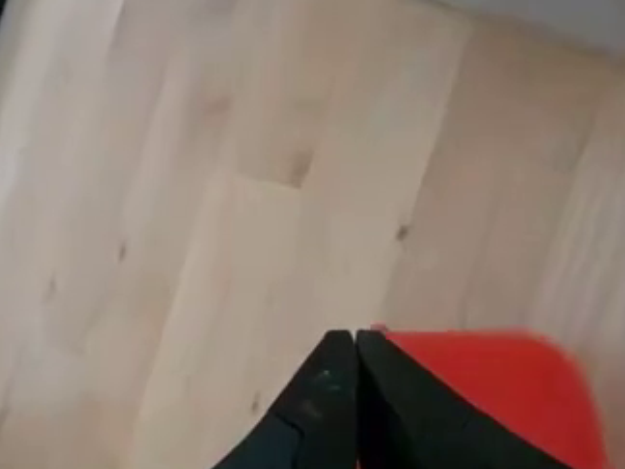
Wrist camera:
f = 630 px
[request] How far back from the lens is the spot at pixel 280,209?
[reply] 23.9cm
[request] What's the camera's distance to the spot at pixel 317,446?
[reply] 6.6cm
[request] At what distance from the camera does the spot at pixel 178,207 appear?
[reply] 26.8cm
[request] please estimate depth for the spot at pixel 244,421
[reply] 23.0cm
[request] Would you say the spot at pixel 363,24 lies more than 18cm from where the camera is? Reply YES or NO.
[reply] YES
[request] How far is the spot at pixel 184,456 from where the picture was taken?
[reply] 24.1cm
[request] The spot at pixel 182,417 — depth?
[reply] 24.5cm
